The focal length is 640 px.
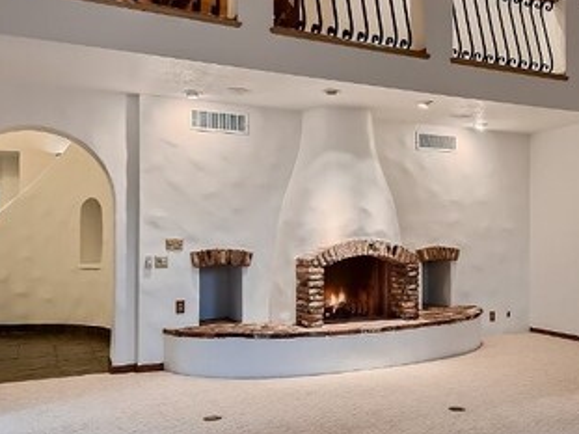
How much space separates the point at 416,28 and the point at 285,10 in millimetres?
1647

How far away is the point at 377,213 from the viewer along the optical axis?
22.1 ft

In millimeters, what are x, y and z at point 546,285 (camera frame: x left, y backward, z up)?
(-3357, -7938, -901)

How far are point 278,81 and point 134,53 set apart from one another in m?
1.23

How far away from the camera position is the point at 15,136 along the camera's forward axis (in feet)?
39.2

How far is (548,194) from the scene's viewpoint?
7937mm

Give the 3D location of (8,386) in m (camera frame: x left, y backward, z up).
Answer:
(2.40, -6.06, -1.49)

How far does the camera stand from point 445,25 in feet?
19.8

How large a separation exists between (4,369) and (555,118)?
21.4 feet

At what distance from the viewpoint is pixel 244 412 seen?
4.82 m

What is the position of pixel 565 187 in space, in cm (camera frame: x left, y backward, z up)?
(-348, -767, 38)

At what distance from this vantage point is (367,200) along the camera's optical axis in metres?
6.71

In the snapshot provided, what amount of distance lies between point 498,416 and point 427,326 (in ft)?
6.98

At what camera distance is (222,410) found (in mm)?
4901

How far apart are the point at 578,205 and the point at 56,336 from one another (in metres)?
7.14

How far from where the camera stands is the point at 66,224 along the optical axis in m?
10.1

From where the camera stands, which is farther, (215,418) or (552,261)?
(552,261)

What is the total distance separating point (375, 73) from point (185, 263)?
2.64 m

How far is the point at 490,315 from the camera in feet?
26.3

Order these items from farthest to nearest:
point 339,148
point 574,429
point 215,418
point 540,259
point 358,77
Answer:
1. point 540,259
2. point 339,148
3. point 358,77
4. point 215,418
5. point 574,429

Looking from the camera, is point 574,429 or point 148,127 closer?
point 574,429

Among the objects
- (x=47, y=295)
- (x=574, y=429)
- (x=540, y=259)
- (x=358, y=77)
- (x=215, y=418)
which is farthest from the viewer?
(x=47, y=295)
